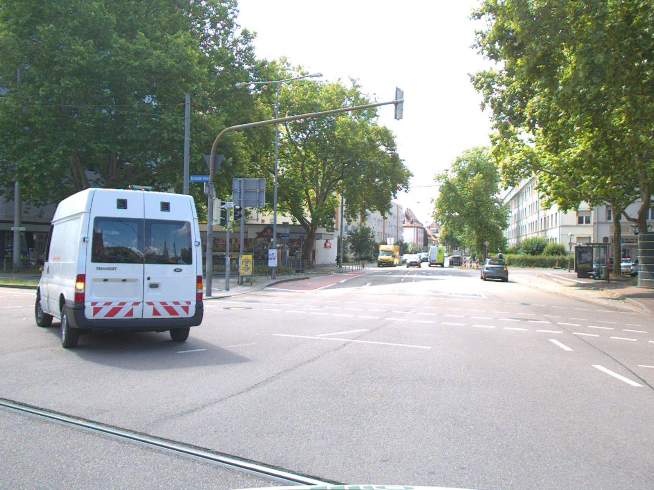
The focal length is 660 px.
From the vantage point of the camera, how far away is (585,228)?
78120mm

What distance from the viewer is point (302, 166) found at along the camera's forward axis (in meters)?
64.0

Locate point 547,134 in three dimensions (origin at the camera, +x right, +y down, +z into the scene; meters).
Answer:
(11.80, -5.62, 35.28)

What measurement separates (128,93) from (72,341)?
1311 inches

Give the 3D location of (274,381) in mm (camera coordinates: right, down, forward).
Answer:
(-615, 1504, 7658)

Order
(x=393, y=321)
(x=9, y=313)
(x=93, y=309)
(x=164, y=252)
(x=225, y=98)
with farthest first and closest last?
1. (x=225, y=98)
2. (x=9, y=313)
3. (x=393, y=321)
4. (x=164, y=252)
5. (x=93, y=309)

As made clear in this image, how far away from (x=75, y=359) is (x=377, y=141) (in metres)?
51.9

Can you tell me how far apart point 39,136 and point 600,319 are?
30351mm

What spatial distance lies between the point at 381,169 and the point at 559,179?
1580 centimetres

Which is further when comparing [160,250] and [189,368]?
[160,250]

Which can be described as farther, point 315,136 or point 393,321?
point 315,136

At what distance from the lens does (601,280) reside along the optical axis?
4038 centimetres

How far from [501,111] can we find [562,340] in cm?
2237

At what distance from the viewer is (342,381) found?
7.68m

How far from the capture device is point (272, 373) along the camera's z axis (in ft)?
26.8

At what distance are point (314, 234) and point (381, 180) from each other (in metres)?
11.9

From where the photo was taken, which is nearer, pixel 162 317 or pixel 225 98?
pixel 162 317

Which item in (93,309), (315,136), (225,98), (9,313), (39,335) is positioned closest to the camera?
(93,309)

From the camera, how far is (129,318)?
9280 mm

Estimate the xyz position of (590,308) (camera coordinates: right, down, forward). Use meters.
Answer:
(8.04, 1.84, 20.15)

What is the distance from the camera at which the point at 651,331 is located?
13.9 meters

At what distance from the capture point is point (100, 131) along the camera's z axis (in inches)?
1702

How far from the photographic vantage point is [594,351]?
33.7 feet
